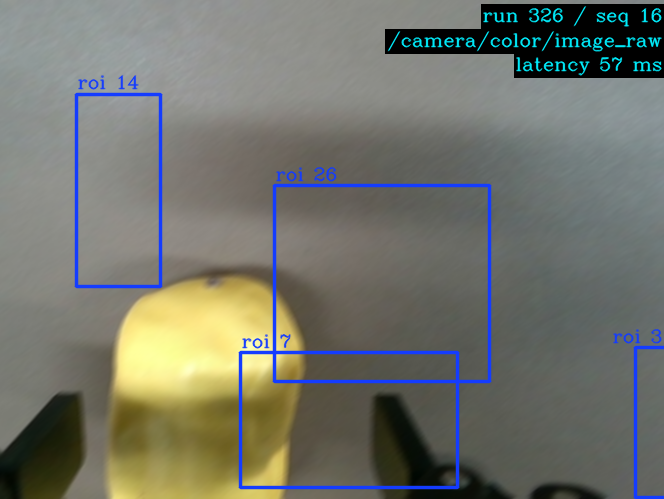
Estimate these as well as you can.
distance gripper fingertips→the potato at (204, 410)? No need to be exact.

1 inch.

